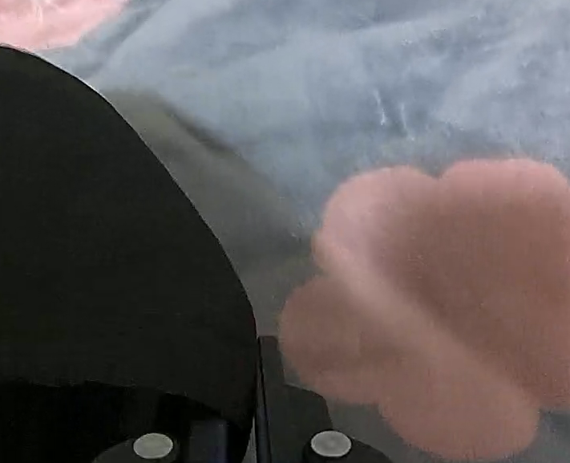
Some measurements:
1. What's the camera's distance to the soft blanket at pixel (526, 26)? Report lengths in metres. Tell me briefly.
Maybe 0.238 m.
